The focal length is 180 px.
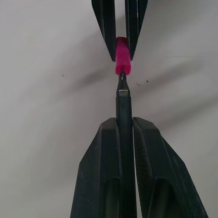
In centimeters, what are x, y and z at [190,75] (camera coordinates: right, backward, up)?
(7.4, -16.4, 3.1)

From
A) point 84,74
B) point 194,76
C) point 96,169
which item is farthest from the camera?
point 84,74

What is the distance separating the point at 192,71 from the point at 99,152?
0.136 m

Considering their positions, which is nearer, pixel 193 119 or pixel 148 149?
pixel 148 149

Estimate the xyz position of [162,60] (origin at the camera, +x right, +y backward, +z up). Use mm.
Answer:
(53, -179, 48)

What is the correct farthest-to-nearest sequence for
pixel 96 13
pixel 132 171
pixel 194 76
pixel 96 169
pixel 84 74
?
pixel 84 74, pixel 194 76, pixel 96 13, pixel 132 171, pixel 96 169

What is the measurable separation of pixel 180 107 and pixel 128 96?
76 millimetres

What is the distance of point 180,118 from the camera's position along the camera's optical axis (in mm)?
153

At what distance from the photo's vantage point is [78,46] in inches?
9.32

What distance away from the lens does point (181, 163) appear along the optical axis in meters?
0.065

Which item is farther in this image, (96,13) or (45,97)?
(45,97)

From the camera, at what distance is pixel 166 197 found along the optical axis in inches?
2.39

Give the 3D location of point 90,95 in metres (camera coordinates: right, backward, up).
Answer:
(-0.020, -0.199, 0.015)

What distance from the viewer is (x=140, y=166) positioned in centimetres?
7.5

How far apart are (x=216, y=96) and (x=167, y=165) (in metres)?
0.114

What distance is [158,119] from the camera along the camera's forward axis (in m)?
0.160

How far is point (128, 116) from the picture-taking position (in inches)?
3.77

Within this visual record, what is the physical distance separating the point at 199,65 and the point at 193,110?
0.045m

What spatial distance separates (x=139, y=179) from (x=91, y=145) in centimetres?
2.5

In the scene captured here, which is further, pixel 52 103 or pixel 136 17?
pixel 52 103

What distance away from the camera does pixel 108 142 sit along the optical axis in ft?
0.235

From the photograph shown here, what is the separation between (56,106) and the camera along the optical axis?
21.4cm
